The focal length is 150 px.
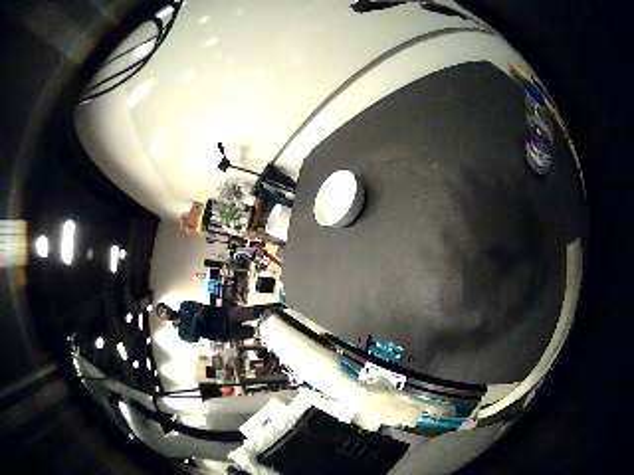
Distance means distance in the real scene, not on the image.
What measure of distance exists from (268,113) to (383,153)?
2.086 ft

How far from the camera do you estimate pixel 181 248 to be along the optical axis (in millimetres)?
4330

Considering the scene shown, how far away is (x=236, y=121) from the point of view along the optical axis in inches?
27.12

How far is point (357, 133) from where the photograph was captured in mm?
539

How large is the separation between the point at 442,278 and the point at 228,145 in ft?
4.245

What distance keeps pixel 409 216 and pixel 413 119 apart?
319mm

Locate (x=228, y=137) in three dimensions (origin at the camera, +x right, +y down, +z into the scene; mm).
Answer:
(-564, -644, 814)

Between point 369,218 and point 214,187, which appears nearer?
point 369,218

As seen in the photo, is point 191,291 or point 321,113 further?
point 191,291

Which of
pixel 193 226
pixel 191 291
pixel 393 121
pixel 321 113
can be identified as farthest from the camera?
pixel 191 291

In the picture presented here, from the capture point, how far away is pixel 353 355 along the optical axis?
0.447 m

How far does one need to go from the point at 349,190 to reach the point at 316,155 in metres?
0.451

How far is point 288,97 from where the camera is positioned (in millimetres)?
544

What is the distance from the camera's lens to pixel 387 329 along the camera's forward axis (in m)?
0.283

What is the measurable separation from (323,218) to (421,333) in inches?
16.99

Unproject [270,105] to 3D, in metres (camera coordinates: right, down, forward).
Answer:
(-0.215, -0.641, 0.592)

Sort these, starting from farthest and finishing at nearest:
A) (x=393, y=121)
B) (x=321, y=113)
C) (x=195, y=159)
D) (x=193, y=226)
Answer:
(x=193, y=226) > (x=195, y=159) > (x=321, y=113) > (x=393, y=121)

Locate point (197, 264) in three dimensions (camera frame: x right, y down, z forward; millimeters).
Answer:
(-4246, 1107, 4603)

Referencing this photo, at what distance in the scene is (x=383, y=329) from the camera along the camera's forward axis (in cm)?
29.0

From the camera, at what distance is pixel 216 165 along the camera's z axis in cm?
112.3

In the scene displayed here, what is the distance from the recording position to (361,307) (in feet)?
1.171

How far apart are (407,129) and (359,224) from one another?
1.095 ft

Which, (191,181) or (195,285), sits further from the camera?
(195,285)
